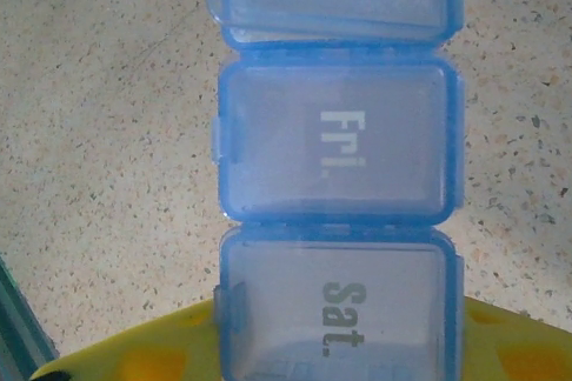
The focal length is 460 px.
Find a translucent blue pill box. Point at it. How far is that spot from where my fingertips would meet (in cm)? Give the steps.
Where the fingertips would meet: at (341, 321), depth ≈ 9.3 cm
Translucent blue pill box: at (328, 313), depth ≈ 7.3 cm
Forward = object depth − fingertip depth = 7.3 − 9.3 = -2.0 cm
Right of the fingertips ≈ -0.2 cm
Down from the fingertips ≈ -0.9 cm
Total distance = √(forward² + right² + down²) = √((-2.0)² + (-0.2)² + (-0.9)²) = 2.2 cm
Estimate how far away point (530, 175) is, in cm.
18.0
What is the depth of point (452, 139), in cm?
7.2
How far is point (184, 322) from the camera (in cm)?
7.7
